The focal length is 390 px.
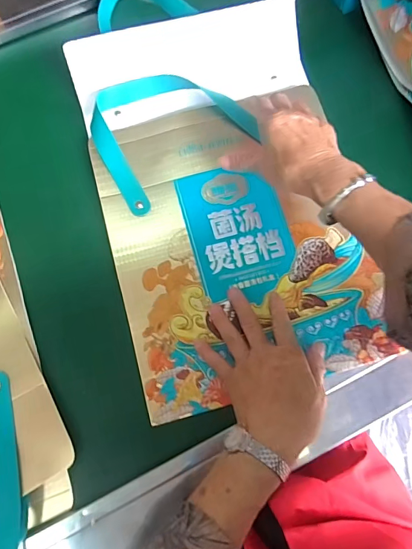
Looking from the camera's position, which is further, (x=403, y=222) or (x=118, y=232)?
(x=118, y=232)

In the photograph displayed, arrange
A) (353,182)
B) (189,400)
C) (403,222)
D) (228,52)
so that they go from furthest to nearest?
(228,52) → (189,400) → (353,182) → (403,222)

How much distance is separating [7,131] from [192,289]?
314 mm

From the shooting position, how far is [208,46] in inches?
19.28

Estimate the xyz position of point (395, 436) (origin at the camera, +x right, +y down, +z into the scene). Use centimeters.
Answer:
(48.9, 41.8, 100.6)

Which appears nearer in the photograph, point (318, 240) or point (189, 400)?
point (189, 400)

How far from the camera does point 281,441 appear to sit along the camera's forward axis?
0.319 meters

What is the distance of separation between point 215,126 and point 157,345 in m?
0.272

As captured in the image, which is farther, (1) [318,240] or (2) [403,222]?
(1) [318,240]

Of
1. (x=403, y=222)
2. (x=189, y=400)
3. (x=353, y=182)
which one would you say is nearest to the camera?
(x=403, y=222)

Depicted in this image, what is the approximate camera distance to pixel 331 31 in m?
0.517

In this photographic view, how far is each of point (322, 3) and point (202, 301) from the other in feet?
1.450

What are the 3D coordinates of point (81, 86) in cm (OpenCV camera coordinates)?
(-15.8, -23.9, 48.7)

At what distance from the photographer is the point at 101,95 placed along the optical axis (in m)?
0.461

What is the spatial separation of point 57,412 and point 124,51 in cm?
43.2

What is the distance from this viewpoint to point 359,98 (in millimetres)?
499

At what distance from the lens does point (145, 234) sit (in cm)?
44.4

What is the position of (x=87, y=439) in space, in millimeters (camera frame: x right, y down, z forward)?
(-125, 174, 407)

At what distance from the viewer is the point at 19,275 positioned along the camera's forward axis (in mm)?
436

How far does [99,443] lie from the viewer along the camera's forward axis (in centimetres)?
40.9

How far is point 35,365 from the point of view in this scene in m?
0.407

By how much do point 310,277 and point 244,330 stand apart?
10.2cm

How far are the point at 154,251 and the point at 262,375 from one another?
18.2 cm
